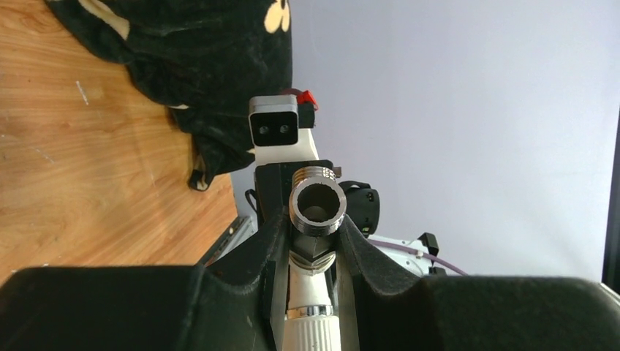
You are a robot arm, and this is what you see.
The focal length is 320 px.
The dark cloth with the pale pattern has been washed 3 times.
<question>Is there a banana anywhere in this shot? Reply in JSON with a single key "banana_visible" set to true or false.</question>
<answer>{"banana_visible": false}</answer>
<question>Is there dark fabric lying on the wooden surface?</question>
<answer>Yes, a dark cloth is draped over part of the wood.</answer>
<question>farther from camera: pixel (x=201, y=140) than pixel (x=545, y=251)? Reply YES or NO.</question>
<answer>NO</answer>
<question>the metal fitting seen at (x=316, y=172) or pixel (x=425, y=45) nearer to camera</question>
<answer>metal fitting seen at (x=316, y=172)</answer>
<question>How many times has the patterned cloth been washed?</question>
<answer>It has been washed 3 times.</answer>
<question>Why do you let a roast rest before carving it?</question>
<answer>Resting lets the juices settle back into the meat so fewer run out when you cut it.</answer>
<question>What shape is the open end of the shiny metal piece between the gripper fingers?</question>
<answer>Round, like a ring</answer>
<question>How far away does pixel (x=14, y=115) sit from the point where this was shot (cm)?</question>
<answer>27.5</answer>
